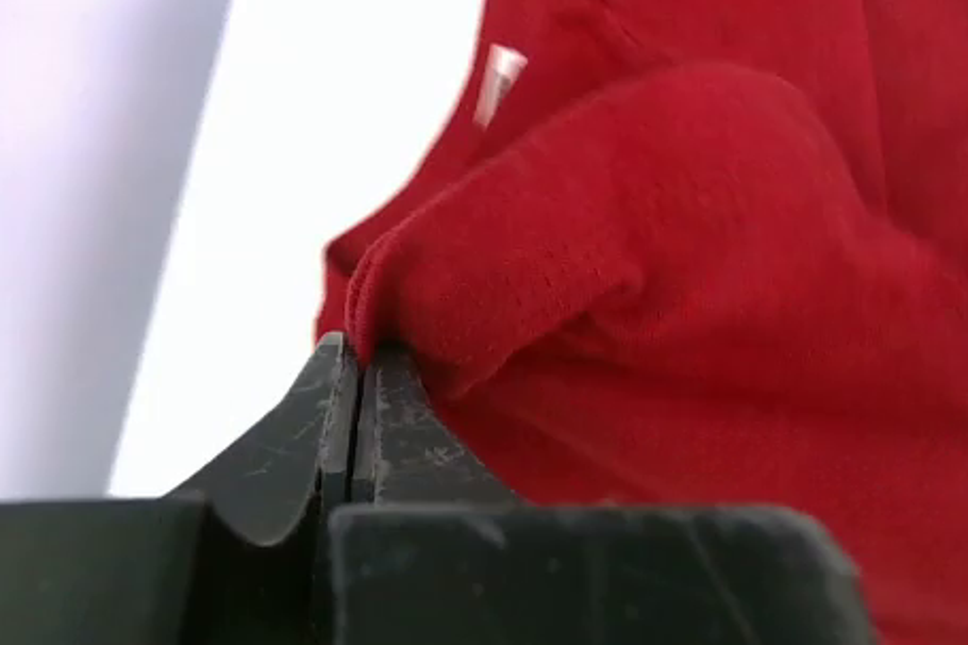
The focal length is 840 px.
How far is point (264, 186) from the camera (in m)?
0.28
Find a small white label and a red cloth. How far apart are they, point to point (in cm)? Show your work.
Small white label: pixel (501, 84), depth ≈ 22.9 cm
Red cloth: pixel (741, 275), depth ≈ 16.8 cm
Gap across the image ≈ 6.7 cm
Depth gap = 22.9 - 16.8 = 6.1 cm
Total distance = √(gap across the image² + depth gap²) = √(6.7² + 6.1²) = 9.1 cm
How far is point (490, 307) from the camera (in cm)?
14.6
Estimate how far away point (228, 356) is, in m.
0.29
